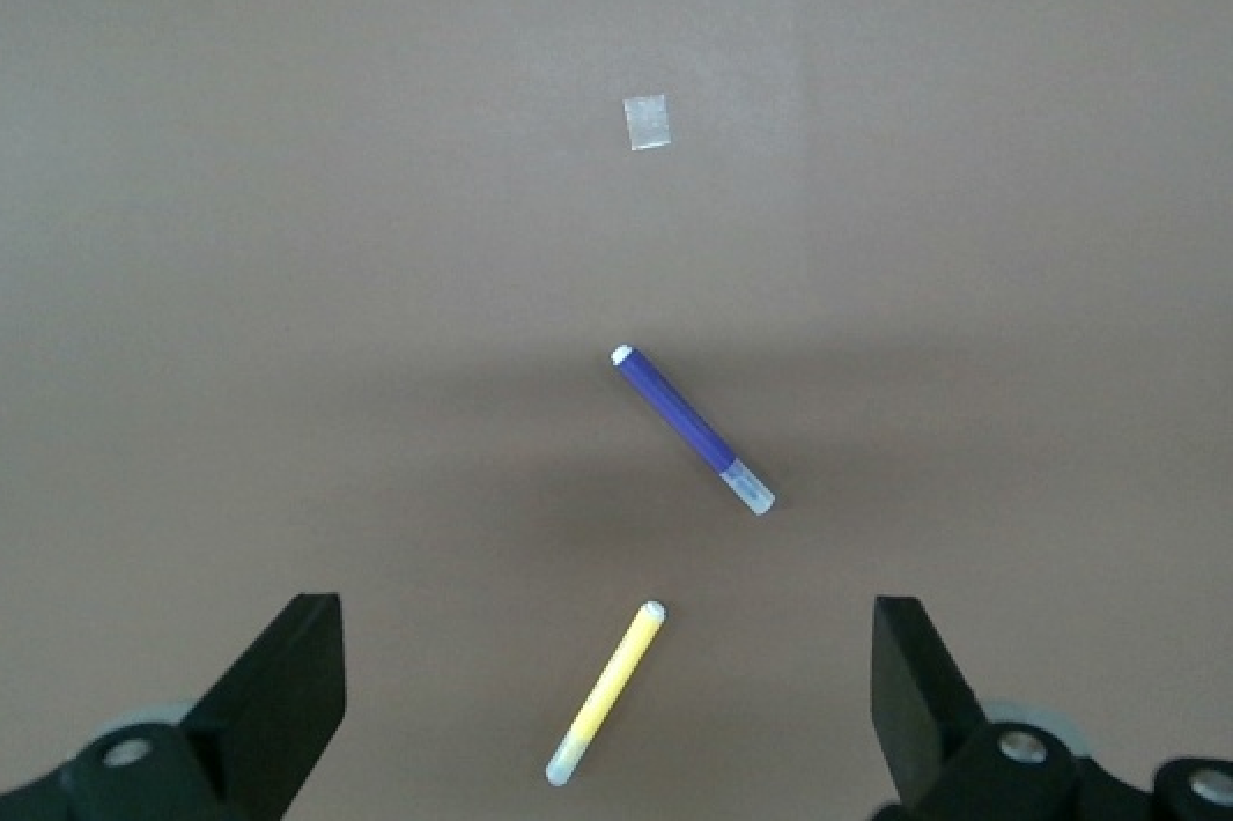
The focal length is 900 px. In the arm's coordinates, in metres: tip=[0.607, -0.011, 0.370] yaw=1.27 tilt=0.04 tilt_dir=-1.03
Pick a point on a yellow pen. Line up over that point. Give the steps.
Yellow pen: pixel (607, 690)
Where the gripper would land: (666, 308)
Offset right in the image ≈ -0.040 m
Offset up in the image ≈ -0.234 m
Image right, in the arm's axes = (cos(yaw), sin(yaw)) = (cos(1.27), sin(1.27)) = (0.296, 0.955)
Image up, in the arm's axes = (-sin(yaw), cos(yaw)) = (-0.955, 0.296)
Move = offset right × image right + offset up × image up = -0.040 × (0.296, 0.955) + (-0.234) × (-0.955, 0.296) = (0.212, -0.107) m
Goal = tip + move = (0.607, -0.011) + (0.212, -0.107) = (0.819, -0.118) m
Length of the move = √(0.212² + (-0.107)²) = 0.237 m
Lined up to begin with (within 0.02 m)? 0.237 ≥ 0.02, so no
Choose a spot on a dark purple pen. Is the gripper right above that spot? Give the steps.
Dark purple pen: pixel (692, 431)
Where the gripper would land: (666, 308)
Offset right in the image ≈ 0.014 m
Offset up in the image ≈ -0.073 m
Image right, in the arm's axes = (cos(yaw), sin(yaw)) = (cos(1.27), sin(1.27)) = (0.296, 0.955)
Image up, in the arm's axes = (-sin(yaw), cos(yaw)) = (-0.955, 0.296)
Move = offset right × image right + offset up × image up = 0.014 × (0.296, 0.955) + (-0.073) × (-0.955, 0.296) = (0.074, -0.008) m
Goal = tip + move = (0.607, -0.011) + (0.074, -0.008) = (0.681, -0.019) m
Length of the move = √(0.074² + (-0.008)²) = 0.074 m
Lined up (within 0.02 m)? 0.074 ≥ 0.02, so no
